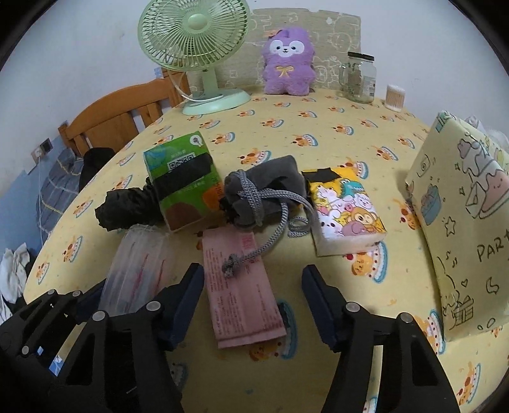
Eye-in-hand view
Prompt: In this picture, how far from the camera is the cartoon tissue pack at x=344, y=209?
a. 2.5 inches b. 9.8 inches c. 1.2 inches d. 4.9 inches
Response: d.

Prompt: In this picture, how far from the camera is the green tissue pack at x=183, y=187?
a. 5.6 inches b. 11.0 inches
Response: a.

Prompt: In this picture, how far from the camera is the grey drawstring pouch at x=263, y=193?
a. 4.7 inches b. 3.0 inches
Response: a.

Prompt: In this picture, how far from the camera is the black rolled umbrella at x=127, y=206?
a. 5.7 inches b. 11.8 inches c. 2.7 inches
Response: a.

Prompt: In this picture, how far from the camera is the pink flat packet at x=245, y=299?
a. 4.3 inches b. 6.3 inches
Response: a.

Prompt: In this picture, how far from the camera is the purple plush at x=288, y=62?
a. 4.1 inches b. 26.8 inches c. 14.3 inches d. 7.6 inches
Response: c.

